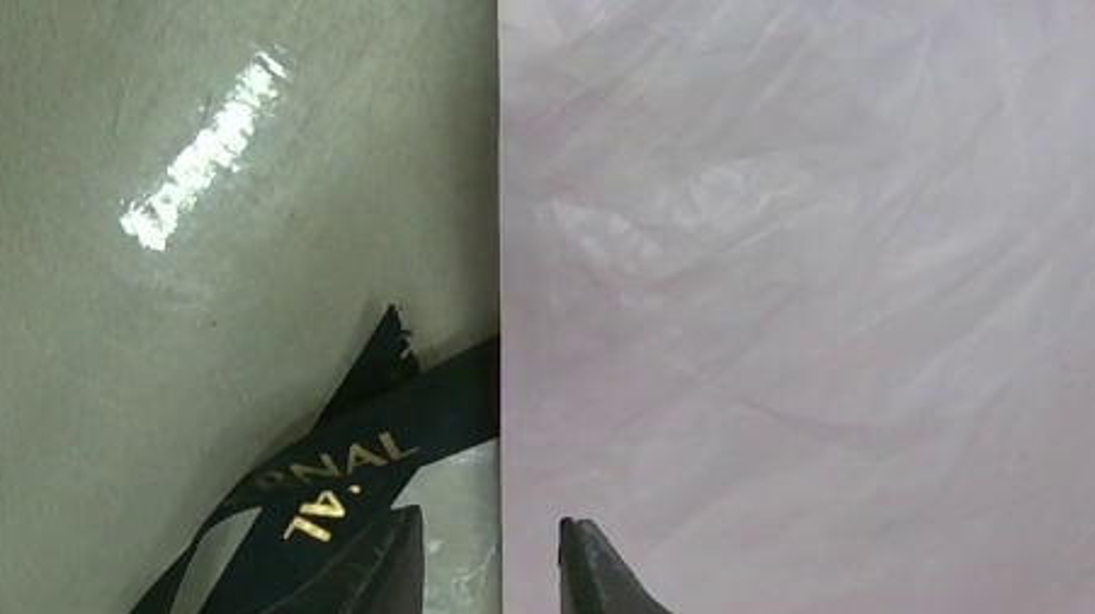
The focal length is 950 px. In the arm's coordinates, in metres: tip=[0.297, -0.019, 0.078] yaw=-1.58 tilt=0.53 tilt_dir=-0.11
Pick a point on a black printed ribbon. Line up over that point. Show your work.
Black printed ribbon: at (394, 418)
Where the gripper would land: (484, 403)
Gap right in the image ≈ -0.019 m
Gap up in the image ≈ -0.002 m
Image right, in the arm's axes = (cos(yaw), sin(yaw)) = (cos(-1.58), sin(-1.58)) = (-0.009, -1.000)
Image up, in the arm's axes = (-sin(yaw), cos(yaw)) = (1.000, -0.009)
Move = gap right × image right + gap up × image up = -0.019 × (-0.009, -1.000) + (-0.002) × (1.000, -0.009) = (-0.002, 0.019) m
New position = tip + move = (0.297, -0.019) + (-0.002, 0.019) = (0.295, 0.000) m
Length of the move = √((-0.002)² + 0.019²) = 0.019 m
Lined up before moving (within 0.02 m)? 0.019 < 0.02, so yes
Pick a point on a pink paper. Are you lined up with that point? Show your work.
Pink paper: at (901, 212)
Where the gripper would land: (484, 403)
Gap right in the image ≈ 0.085 m
Gap up in the image ≈ 0.042 m
Image right, in the arm's axes = (cos(yaw), sin(yaw)) = (cos(-1.58), sin(-1.58)) = (-0.009, -1.000)
Image up, in the arm's axes = (-sin(yaw), cos(yaw)) = (1.000, -0.009)
Move = gap right × image right + gap up × image up = 0.085 × (-0.009, -1.000) + 0.042 × (1.000, -0.009) = (0.041, -0.085) m
New position = tip + move = (0.297, -0.019) + (0.041, -0.085) = (0.338, -0.104) m
Length of the move = √(0.041² + (-0.085)²) = 0.094 m
Lined up (within 0.02 m)? 0.094 ≥ 0.02, so no
